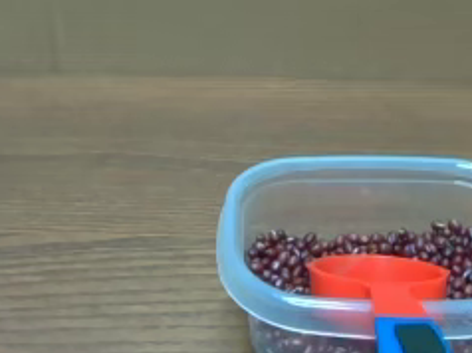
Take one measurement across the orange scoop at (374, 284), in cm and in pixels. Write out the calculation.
Actual span ≈ 5.9 cm
Edge pixels: (310, 275), (444, 294)
Span in pixels = √((444 - 310)² + (294 - 275)²) = 135 px
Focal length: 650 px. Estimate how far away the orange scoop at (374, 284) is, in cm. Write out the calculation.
Depth = focal length × actual span / span in pixels = 650 × 5.9 / 135 = 28.4 cm
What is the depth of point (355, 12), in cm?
60.1
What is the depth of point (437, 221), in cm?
35.9
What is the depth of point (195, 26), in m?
0.61
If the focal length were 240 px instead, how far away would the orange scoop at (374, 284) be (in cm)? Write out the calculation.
Depth = focal length × actual span / span in pixels = 240 × 5.9 / 135 = 10.5 cm
